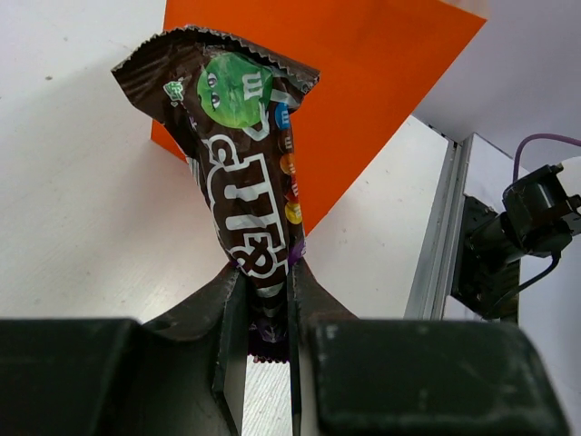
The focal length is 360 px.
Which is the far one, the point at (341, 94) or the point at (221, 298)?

the point at (341, 94)

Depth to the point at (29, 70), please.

approx. 38.7 cm

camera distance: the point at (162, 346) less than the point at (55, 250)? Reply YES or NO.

YES

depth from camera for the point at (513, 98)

approx. 61.7 cm

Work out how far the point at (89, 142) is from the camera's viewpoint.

approx. 36.9 cm

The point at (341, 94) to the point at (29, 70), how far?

approx. 35.6 cm

